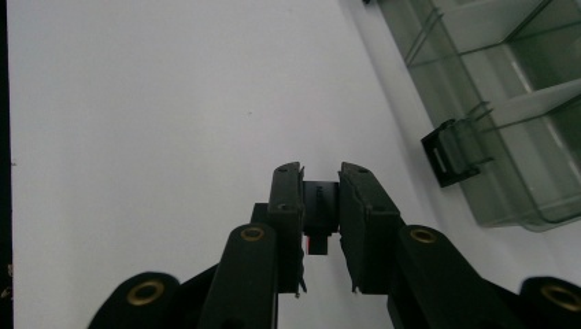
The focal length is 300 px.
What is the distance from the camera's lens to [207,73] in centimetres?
17.4

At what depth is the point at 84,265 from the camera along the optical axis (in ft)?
0.48

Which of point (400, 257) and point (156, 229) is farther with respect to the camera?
point (156, 229)

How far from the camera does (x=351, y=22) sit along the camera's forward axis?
182mm

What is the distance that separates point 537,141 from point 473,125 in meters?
0.07

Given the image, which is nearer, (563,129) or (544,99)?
(544,99)

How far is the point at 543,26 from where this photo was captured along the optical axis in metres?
0.15

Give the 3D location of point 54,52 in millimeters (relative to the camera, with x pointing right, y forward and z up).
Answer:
(-144, 180, 68)

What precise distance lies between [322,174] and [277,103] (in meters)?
0.05

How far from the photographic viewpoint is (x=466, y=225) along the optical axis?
0.482 ft

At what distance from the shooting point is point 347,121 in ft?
0.54

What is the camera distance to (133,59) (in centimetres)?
17.8

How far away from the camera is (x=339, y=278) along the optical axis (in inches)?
5.55

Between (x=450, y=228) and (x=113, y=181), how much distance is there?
17.5cm

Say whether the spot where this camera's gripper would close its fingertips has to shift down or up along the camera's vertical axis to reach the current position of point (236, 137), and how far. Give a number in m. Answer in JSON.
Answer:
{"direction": "up", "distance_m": 0.021}

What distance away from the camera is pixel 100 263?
0.477ft

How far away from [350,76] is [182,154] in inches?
4.07

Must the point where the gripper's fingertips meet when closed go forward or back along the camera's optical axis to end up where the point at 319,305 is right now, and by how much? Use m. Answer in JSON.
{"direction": "forward", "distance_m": 0.026}

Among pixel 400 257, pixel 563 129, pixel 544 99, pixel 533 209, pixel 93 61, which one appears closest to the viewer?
pixel 400 257

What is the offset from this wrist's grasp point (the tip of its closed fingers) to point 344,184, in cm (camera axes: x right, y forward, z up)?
(0.6, -2.9, 0.1)

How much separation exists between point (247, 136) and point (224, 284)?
0.12 meters

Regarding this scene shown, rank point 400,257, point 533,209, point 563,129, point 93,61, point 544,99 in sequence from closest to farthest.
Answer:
point 400,257 → point 533,209 → point 544,99 → point 563,129 → point 93,61

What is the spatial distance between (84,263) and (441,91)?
0.19 m

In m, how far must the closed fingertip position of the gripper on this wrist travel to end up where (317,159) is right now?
0.05

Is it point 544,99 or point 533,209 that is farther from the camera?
point 544,99

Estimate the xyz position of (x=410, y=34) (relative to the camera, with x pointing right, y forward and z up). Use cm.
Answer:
(6.3, 15.6, 6.8)

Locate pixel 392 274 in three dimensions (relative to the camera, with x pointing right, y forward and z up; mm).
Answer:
(24, 69, -26)
